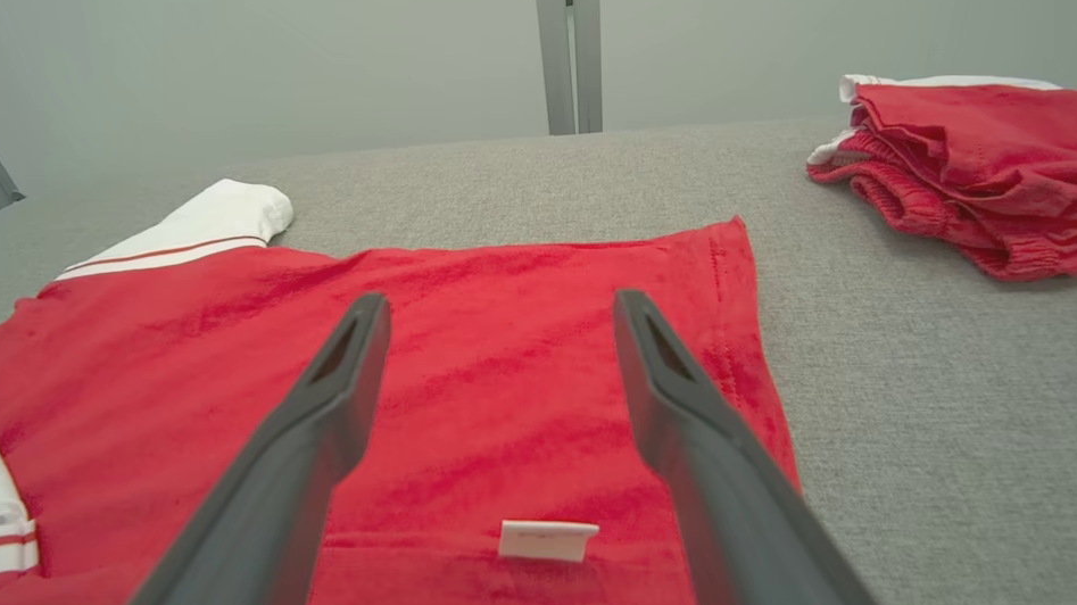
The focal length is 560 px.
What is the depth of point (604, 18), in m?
0.70
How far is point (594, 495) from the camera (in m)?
0.20
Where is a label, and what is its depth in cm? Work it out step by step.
Location: (548, 539)
Opposite edges: (500, 536), (586, 543)
Size in pixels = √((586 - 500)² + (543 - 536)²) = 86 px
True size ≈ 2.6 cm
Depth = focal length · true size / size in pixels = 560 · 2.6 / 86 = 16.9 cm
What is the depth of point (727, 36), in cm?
68.2
